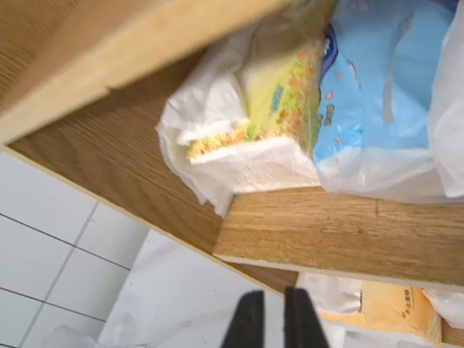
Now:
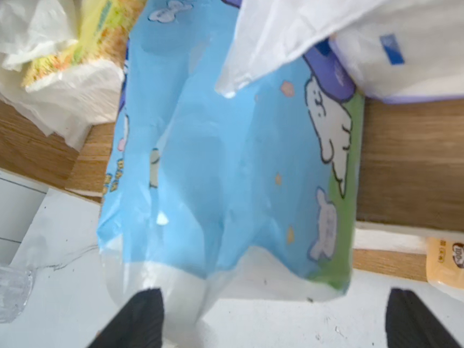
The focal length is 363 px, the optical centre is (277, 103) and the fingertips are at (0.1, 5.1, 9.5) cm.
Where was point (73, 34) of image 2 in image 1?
[244, 114]
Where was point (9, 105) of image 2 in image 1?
[177, 176]
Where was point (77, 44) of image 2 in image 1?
[249, 123]
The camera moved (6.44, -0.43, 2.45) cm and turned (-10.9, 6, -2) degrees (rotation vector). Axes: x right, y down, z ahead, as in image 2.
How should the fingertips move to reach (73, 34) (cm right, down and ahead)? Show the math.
In image 1: (244, 114)
Lens distortion: small
Without the rotation = (244, 114) rotated by (10.9, -6, 2) degrees = (205, 42)
Parallax in x = 205 − 73 = 132 px
Pixels from centre = 205 − 277 = -72 px
Depth = (focal length × move right − pixels from centre × move ahead) / parallax = (363 × 6.44 − (-72) × 2.45) / 132 = (2337.72 − (-176.4)) / 132 = 2514.12 / 132 = 19.0 cm
Right of the camera ≈ -10.6 cm
Down from the camera ≈ -3.4 cm
Offset = (right, down, depth) − fingertips = (-10.6, -3.4, 19.0) − (0.1, 5.1, 9.5) = (-10.7, -8.5, 9.5) cm
If I closed now, would that point be between the fingertips? no
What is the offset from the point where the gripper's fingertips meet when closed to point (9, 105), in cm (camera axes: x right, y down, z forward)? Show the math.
In image 1: (177, 176)
Lens distortion: small
Without the rotation = (177, 176) rotated by (10.9, -6, 2) degrees = (136, 103)
Parallax in x = 136 − 9 = 127 px
Pixels from centre = 136 − 277 = -141 px
Depth = (focal length × move right − pixels from centre × move ahead) / parallax = (363 × 6.44 − (-141) × 2.45) / 127 = (2337.72 − (-345.45)) / 127 = 2683.17 / 127 = 21.1 cm
Right of the camera = (x − centre x) × depth / focal length = (9 − 277) × 21.1 / 363 = -15.6 cm
Down from the camera = (y − centre y) × depth / focal length = (105 − 103) × 21.1 / 363 = 0.1 cm
Offset = (right, down, depth) − fingertips = (-15.6, 0.1, 21.1) − (0.1, 5.1, 9.5) = (-15.7, -5.0, 11.6) cm
If I closed now, would that point be between the fingertips? no
